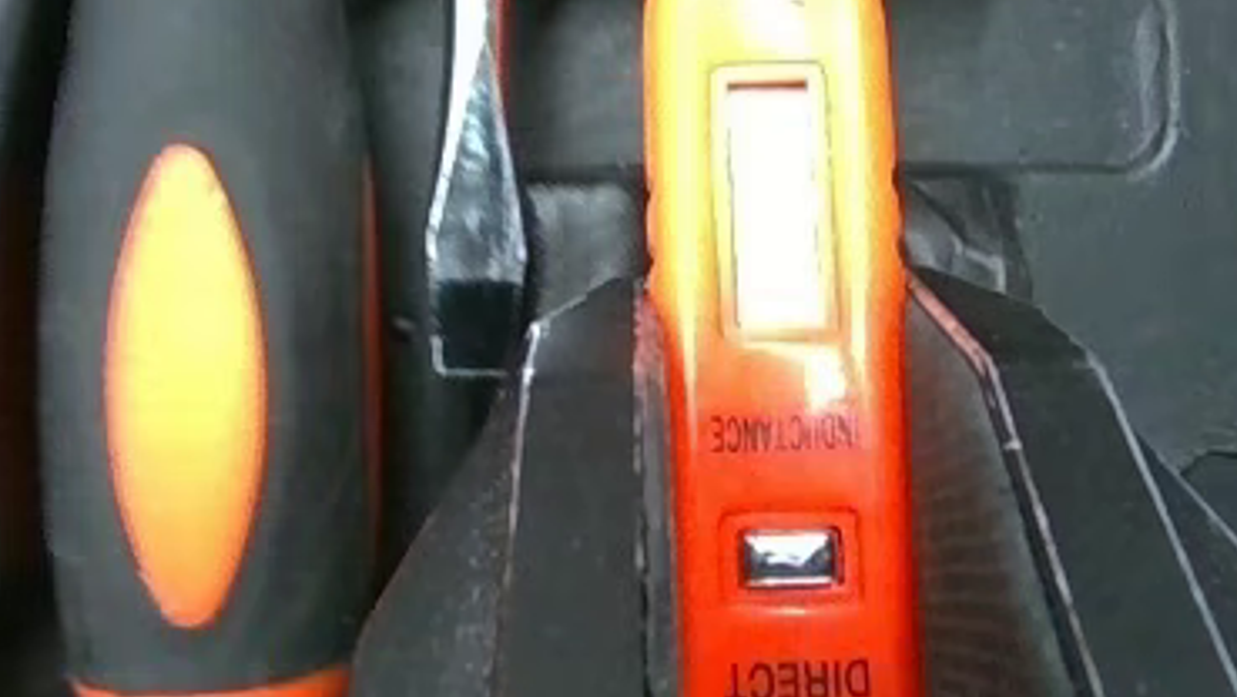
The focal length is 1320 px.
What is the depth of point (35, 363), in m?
0.104
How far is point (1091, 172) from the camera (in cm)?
12.6
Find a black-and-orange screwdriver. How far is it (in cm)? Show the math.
Pixel: (192, 303)
Endpoints: (58, 98), (357, 98)
Size in pixels = 357 - 58 = 299 px
Real size ≈ 2.3 cm
Distance from the camera = focal length × real size / size in pixels = 1320 × 2.3 / 299 = 10.2 cm
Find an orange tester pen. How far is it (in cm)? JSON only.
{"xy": [772, 152], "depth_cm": 9.2}
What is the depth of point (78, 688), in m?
0.097
